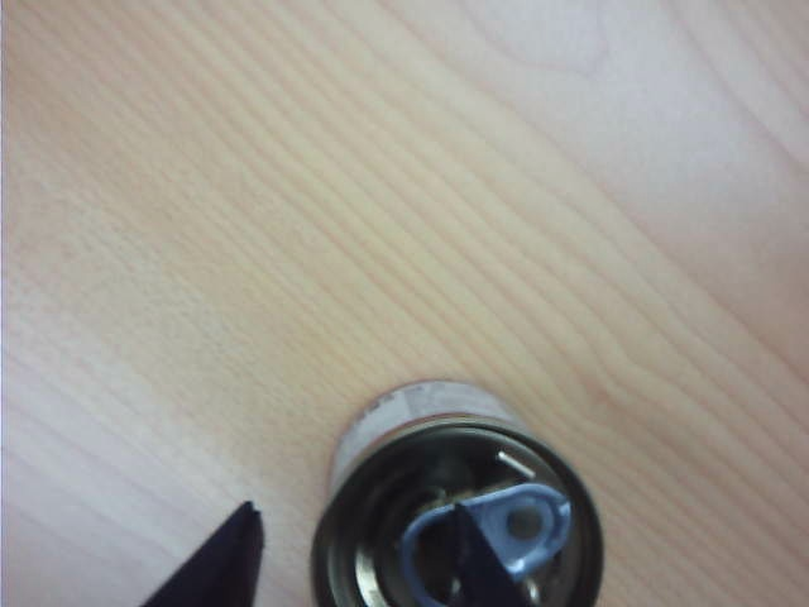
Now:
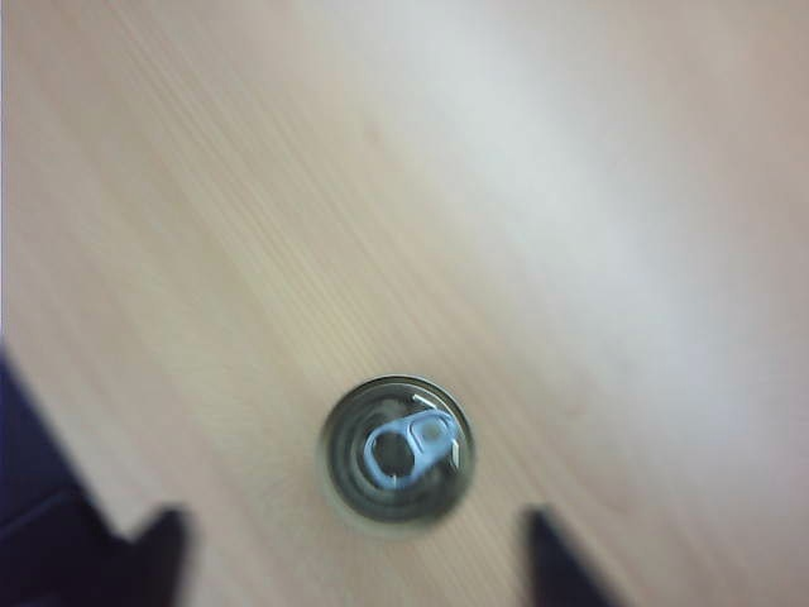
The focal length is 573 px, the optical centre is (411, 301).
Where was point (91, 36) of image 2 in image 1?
out of view
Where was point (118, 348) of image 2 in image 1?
out of view
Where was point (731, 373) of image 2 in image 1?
out of view
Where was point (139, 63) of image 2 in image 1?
out of view
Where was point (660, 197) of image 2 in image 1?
out of view
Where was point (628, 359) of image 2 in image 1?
out of view
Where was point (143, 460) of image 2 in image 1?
out of view
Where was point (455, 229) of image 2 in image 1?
out of view
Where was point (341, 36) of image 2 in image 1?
out of view
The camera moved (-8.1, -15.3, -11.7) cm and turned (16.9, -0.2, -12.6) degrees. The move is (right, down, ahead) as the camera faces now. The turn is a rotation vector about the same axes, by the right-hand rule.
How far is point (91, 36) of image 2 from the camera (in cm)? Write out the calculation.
Match in image 1: out of view, so can't triangulate
Depth ~ 28.3 cm
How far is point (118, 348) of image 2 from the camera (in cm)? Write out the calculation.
Match in image 1: out of view, so can't triangulate
Depth ~ 26.4 cm
